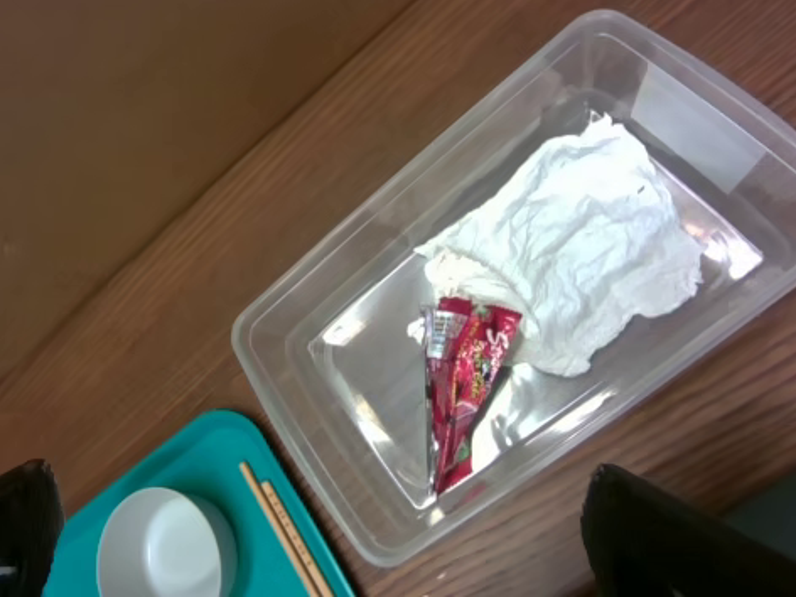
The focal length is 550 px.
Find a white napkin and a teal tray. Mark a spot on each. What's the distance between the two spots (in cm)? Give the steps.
White napkin: at (572, 250), depth ~ 37.1 cm
Teal tray: at (191, 467), depth ~ 48.8 cm
Offset in the image plane ~ 34.2 cm
Depth offset = 48.8 - 37.1 = 11.7 cm
Straight-line distance = sqrt(offset in the image plane**2 + depth offset**2) = sqrt(34.2**2 + 11.7**2) = 36.1 cm
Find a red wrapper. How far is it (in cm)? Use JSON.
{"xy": [471, 329], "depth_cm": 36.5}
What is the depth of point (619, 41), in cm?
32.2
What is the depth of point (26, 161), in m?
0.411
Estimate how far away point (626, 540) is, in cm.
8.2
